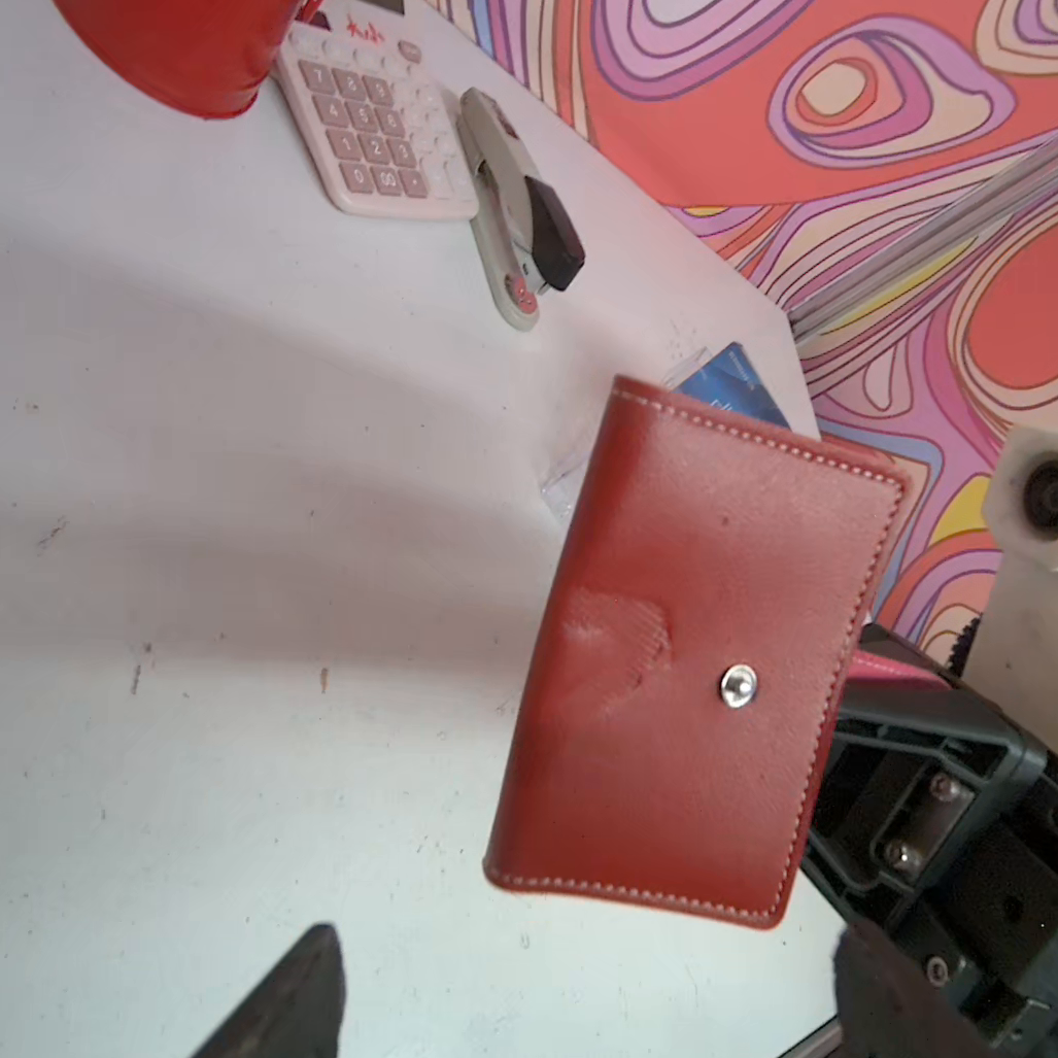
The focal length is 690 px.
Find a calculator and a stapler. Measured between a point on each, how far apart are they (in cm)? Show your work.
Calculator: pixel (369, 104), depth: about 39.9 cm
Stapler: pixel (526, 237), depth: about 44.4 cm
Difference in the image plane: about 10.1 cm
Depth difference = 44.4 - 39.9 = 4.5 cm
Total distance = sqrt(difference in the image plane^2 + depth difference^2) = sqrt(10.1^2 + 4.5^2) = 11.1 cm
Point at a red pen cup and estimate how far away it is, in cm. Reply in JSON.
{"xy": [183, 27], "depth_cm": 29.8}
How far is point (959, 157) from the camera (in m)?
0.777
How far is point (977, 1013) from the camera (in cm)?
17.1
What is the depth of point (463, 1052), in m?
0.287
